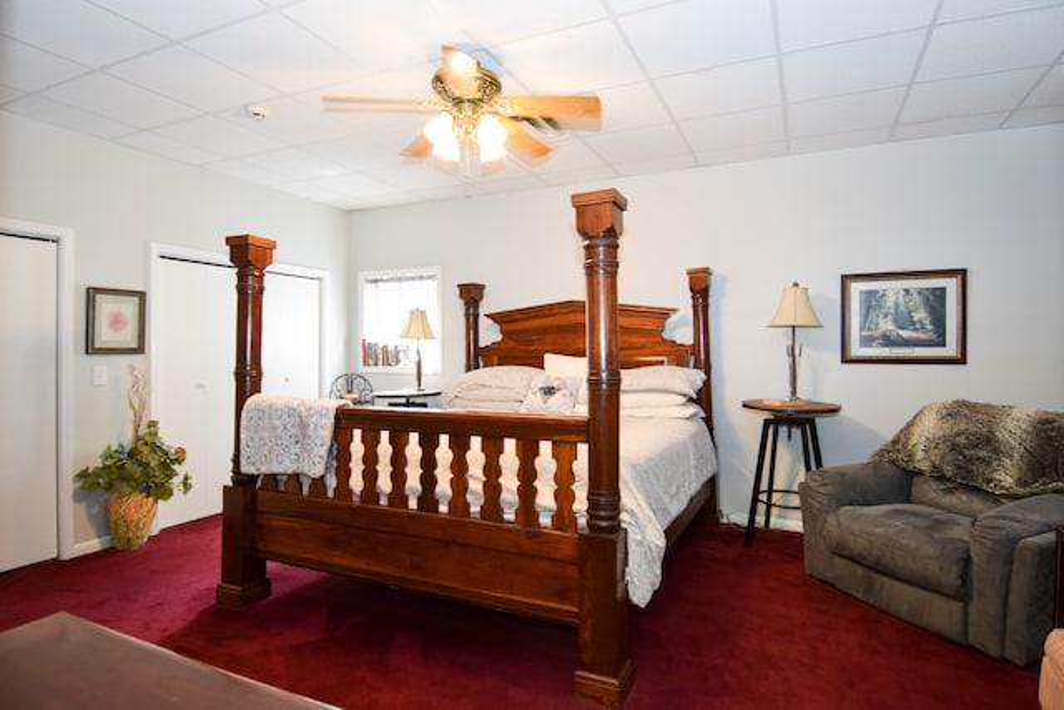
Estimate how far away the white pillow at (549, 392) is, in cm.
380.0
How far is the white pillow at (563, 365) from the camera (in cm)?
427.3
